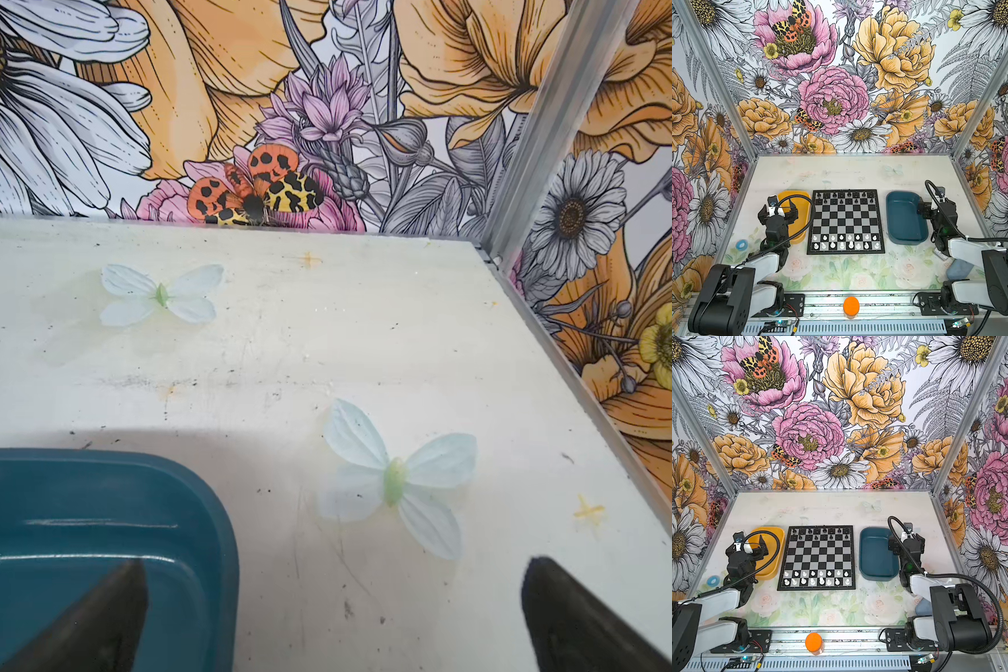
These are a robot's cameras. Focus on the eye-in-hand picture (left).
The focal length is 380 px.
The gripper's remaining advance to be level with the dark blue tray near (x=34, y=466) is 58 millimetres.
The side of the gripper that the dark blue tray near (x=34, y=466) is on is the left.
